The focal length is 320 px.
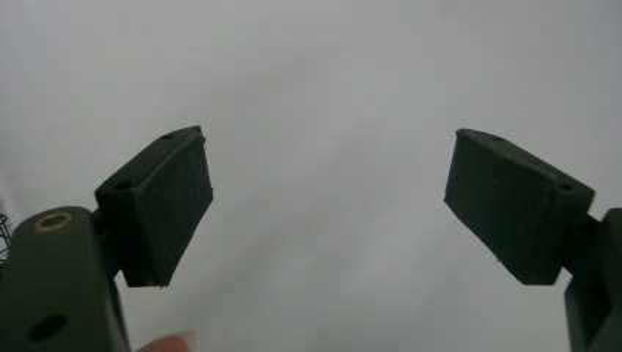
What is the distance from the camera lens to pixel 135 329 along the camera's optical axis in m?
0.135

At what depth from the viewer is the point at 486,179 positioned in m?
0.088

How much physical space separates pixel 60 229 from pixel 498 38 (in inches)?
10.35

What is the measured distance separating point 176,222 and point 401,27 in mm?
200

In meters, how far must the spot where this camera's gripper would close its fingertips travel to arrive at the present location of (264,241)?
0.065

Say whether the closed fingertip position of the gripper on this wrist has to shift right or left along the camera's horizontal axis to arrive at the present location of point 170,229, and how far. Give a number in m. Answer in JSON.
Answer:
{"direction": "left", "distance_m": 0.040}

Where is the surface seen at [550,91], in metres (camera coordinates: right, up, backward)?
(0.158, 0.056, -0.208)

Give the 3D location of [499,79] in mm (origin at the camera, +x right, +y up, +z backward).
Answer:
(123, 63, -207)

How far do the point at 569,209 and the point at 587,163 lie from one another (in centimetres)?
16.1

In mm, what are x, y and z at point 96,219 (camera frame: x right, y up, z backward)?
(-48, -10, -71)

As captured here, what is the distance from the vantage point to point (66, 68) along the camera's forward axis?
0.181 m

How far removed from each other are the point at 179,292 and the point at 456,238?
0.452ft

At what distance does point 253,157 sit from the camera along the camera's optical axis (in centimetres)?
17.0

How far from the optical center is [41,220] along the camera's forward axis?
0.067 metres

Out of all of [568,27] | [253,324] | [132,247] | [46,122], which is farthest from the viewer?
[568,27]

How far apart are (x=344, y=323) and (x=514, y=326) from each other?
83 mm

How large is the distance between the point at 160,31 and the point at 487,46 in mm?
216

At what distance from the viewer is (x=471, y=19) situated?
22.6cm

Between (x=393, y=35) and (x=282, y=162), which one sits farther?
(x=393, y=35)

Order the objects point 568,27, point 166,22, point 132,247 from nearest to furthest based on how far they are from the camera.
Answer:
point 132,247 < point 166,22 < point 568,27

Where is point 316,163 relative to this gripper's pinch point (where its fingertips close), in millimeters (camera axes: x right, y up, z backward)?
(-2, 2, -65)

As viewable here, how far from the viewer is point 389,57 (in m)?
0.205

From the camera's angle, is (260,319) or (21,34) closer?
(260,319)

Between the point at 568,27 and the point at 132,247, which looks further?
the point at 568,27

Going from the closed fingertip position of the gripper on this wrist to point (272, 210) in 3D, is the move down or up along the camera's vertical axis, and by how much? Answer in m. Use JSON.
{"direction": "down", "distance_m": 0.022}

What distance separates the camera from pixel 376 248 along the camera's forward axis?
0.158 metres

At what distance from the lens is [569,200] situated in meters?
0.070
